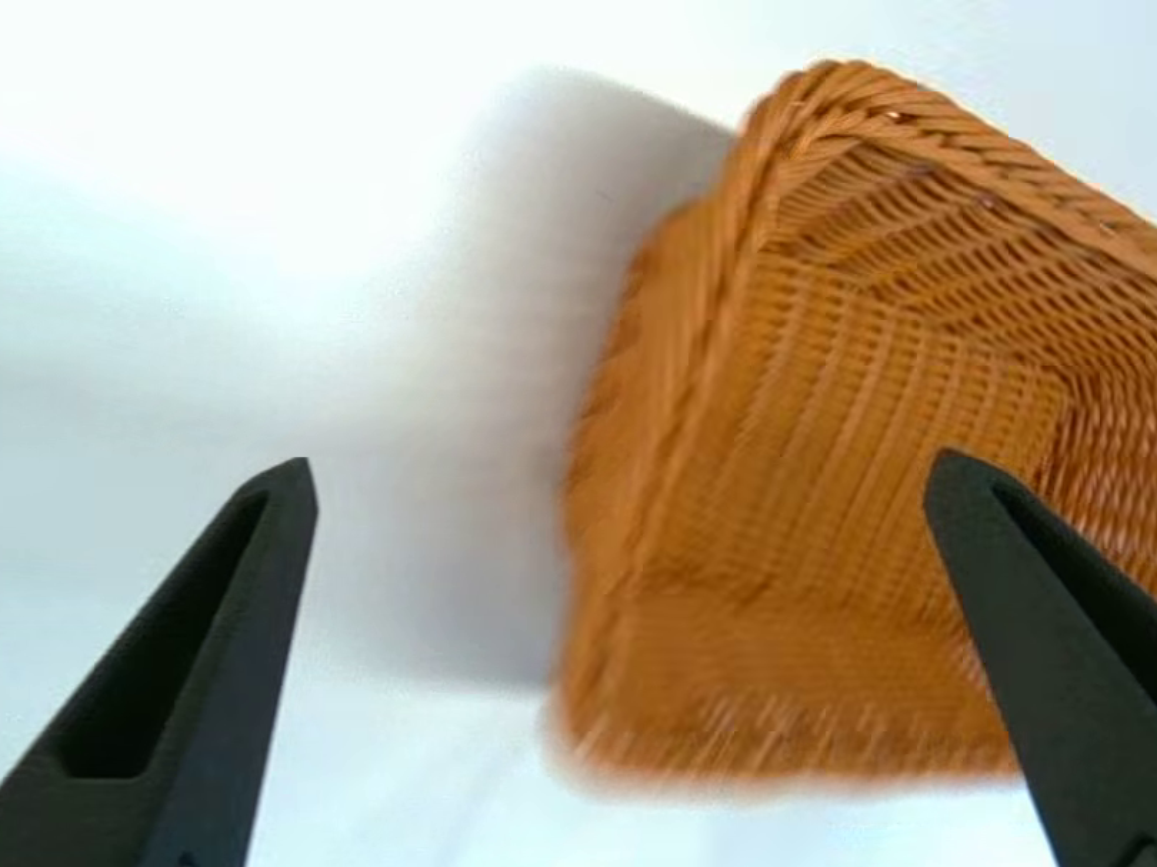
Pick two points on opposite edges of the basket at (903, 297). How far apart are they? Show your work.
Actual span ≈ 20.0 cm
Edges: (717, 780), (1076, 182)
Span in pixels = √((1076 - 717)² + (780 - 182)²) = 697 px
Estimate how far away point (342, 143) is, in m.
0.26
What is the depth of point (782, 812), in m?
0.44
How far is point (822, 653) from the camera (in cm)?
34.1
